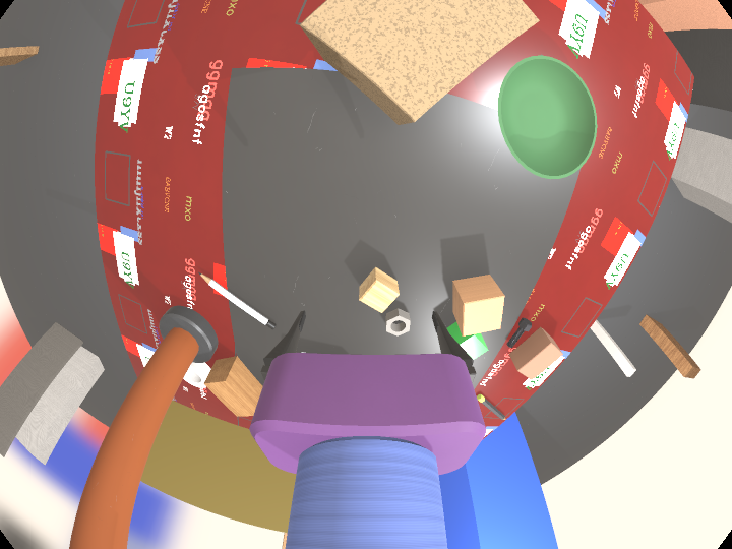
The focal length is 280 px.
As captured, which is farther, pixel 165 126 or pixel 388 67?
pixel 165 126

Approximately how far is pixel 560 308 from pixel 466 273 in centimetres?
16.3

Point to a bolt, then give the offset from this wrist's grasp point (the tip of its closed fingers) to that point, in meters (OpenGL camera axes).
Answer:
[523, 326], offset (0.193, -0.037, -0.113)

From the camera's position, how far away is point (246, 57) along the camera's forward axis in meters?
0.18

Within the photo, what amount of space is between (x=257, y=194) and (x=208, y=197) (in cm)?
5.6

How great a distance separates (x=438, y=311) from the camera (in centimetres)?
30.5

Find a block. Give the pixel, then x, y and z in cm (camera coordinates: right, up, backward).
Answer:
(469, 342), at (11.2, -7.4, -28.2)

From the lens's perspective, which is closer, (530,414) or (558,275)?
(558,275)

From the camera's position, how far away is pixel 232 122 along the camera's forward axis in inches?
8.09

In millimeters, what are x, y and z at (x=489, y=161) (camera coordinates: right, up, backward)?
(113, 103, -222)

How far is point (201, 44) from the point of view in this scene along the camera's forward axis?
163mm

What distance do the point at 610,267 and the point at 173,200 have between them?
544 mm

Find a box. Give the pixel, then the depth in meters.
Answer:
[413,45], 0.109 meters

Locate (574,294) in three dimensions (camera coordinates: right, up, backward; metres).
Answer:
(0.276, -0.026, -0.295)

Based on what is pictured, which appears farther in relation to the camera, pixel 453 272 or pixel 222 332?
pixel 222 332

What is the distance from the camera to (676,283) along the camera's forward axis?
118.2 centimetres

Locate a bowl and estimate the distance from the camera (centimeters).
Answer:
(547,117), 19.2 centimeters

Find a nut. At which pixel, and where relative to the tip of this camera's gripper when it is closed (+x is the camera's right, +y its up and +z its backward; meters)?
(400, 326), offset (0.036, -0.031, -0.118)

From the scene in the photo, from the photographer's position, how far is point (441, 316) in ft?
1.01

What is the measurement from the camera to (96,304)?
1.33 meters

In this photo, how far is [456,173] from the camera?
0.753ft

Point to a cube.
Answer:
[378,290]

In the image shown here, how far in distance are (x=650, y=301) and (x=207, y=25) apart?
8.276 feet
